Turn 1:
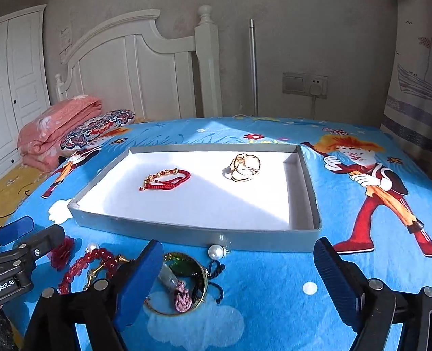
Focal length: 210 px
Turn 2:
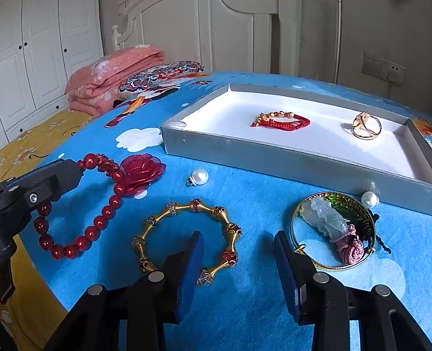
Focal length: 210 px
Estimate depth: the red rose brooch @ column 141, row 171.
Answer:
Roughly 17.2 cm
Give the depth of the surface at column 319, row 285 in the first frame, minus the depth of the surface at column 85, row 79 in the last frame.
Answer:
-79.4 cm
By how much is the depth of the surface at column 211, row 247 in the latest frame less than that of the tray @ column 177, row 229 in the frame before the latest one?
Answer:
5.3 cm
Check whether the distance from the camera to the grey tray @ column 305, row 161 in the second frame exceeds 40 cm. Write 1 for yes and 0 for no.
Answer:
0
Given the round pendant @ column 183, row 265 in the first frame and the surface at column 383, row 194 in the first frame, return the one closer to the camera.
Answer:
The round pendant @ column 183, row 265 in the first frame
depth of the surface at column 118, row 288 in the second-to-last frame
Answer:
Roughly 6.7 cm
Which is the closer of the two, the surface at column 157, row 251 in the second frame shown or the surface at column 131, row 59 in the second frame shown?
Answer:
The surface at column 157, row 251 in the second frame shown
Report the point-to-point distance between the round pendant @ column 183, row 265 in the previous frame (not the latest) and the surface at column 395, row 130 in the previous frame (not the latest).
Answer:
Roughly 57.3 cm
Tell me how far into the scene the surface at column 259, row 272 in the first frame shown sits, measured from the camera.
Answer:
Roughly 16.1 cm
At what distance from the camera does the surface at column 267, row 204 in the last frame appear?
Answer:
Roughly 15.2 cm
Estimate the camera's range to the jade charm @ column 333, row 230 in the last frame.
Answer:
Roughly 11.2 cm
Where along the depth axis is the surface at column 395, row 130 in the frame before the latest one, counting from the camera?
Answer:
Roughly 38.8 cm
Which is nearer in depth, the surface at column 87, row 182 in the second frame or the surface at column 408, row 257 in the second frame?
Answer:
The surface at column 408, row 257 in the second frame
